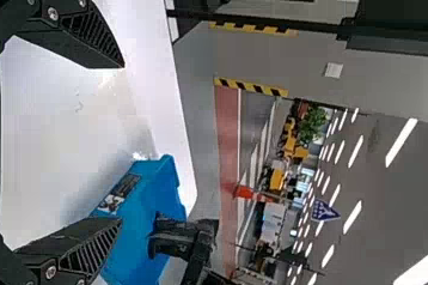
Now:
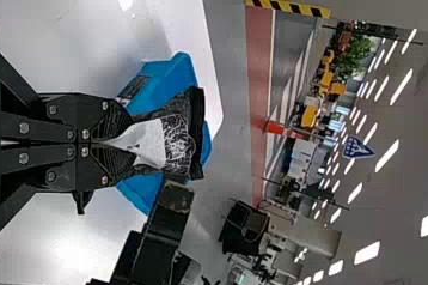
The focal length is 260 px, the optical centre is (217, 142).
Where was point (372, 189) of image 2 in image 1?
[343, 252]
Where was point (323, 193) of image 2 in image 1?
[297, 257]
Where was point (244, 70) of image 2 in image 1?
[214, 138]
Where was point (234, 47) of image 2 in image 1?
[205, 119]
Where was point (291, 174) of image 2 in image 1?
[263, 238]
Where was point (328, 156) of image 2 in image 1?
[298, 216]
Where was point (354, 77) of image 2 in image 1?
[315, 141]
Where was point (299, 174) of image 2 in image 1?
[272, 237]
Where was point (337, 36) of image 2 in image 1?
[296, 105]
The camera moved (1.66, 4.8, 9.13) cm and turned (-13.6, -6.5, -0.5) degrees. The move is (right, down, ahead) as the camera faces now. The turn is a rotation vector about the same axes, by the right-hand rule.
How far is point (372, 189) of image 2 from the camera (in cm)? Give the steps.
In image 1: (343, 252)
Lens distortion: small
Without the rotation = (343, 252) rotated by (13.6, 6.5, 0.5) degrees = (370, 190)
Shift in x = 370 - 372 = -2 px, too small to triangulate
Estimated depth: about 554.9 cm
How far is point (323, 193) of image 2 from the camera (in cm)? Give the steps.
In image 1: (297, 257)
Lens distortion: small
Without the rotation = (297, 257) rotated by (13.6, 6.5, 0.5) degrees = (323, 193)
Shift in x = 323 - 323 = 0 px, too small to triangulate
Estimated depth: about 801.7 cm
